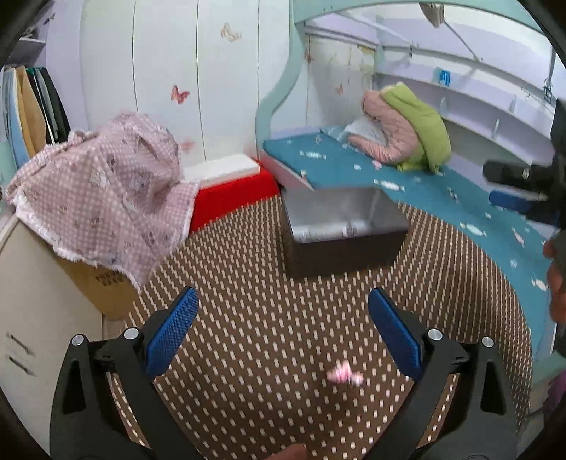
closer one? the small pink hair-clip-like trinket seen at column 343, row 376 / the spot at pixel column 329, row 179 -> The small pink hair-clip-like trinket seen at column 343, row 376 is closer to the camera.
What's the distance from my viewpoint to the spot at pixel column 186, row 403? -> Its depth is about 13.3 centimetres.
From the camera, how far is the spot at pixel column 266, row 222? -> I'd say 33.4 centimetres.
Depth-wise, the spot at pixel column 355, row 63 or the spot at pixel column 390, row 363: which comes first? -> Should be the spot at pixel column 390, row 363.
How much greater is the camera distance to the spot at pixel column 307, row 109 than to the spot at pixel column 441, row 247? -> I'd say 119.8 centimetres.
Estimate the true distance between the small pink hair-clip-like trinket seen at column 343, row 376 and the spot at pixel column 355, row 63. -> About 203.1 centimetres, straight-line.
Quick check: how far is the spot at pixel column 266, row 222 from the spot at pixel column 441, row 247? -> Just about 28.8 centimetres.
